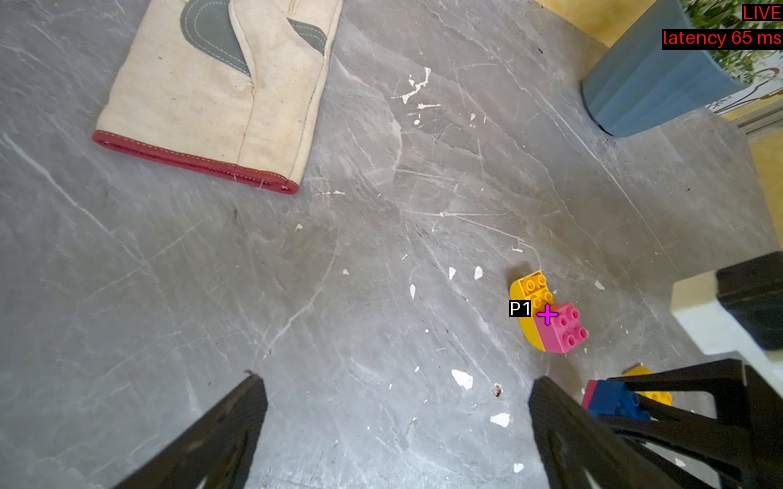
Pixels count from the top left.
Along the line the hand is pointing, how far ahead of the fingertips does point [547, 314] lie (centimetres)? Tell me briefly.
The axial distance from the jaws to point [547, 314] is 12.2 centimetres.
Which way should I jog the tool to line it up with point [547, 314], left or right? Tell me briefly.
Horizontally, point [547, 314] is offset from the gripper to the right.
